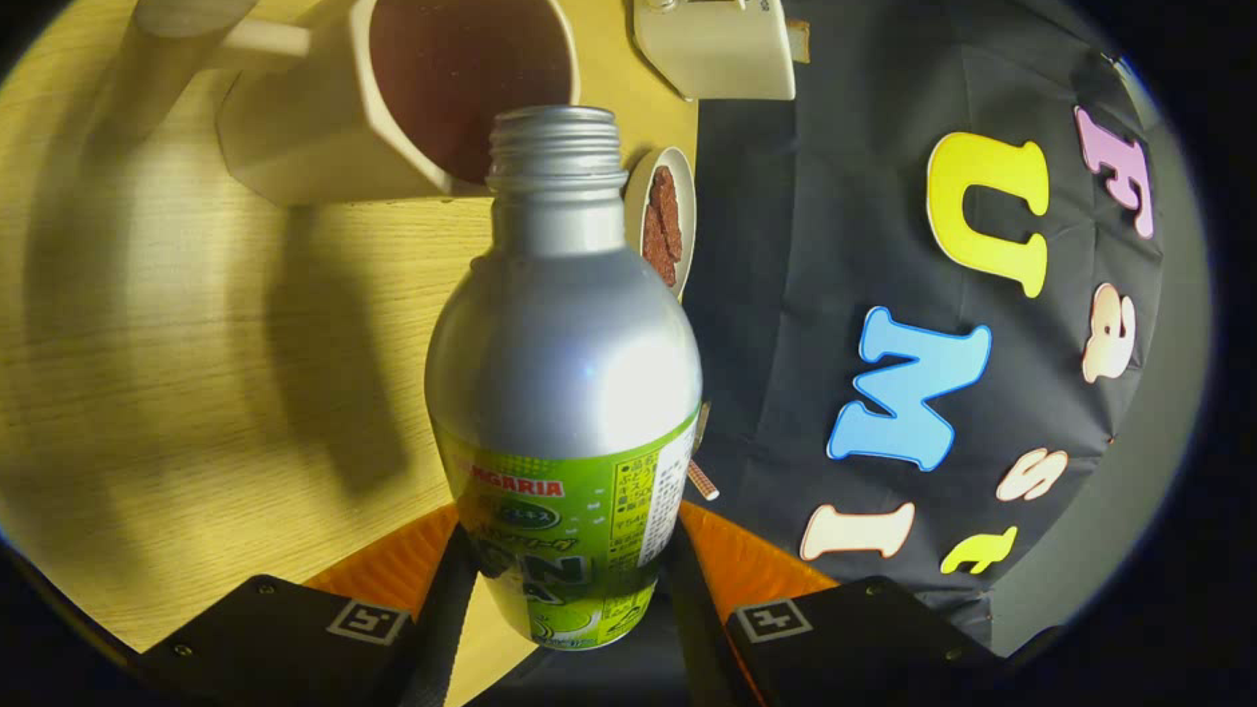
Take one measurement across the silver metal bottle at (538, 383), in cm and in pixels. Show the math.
Real size ≈ 5.7 cm
Opposite edges: (435, 413), (694, 339)
Size in pixels = √((694 − 435)² + (413 − 339)²) = 269 px
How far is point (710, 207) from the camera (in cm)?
72.4
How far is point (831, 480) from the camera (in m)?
0.712
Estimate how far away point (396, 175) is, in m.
0.111
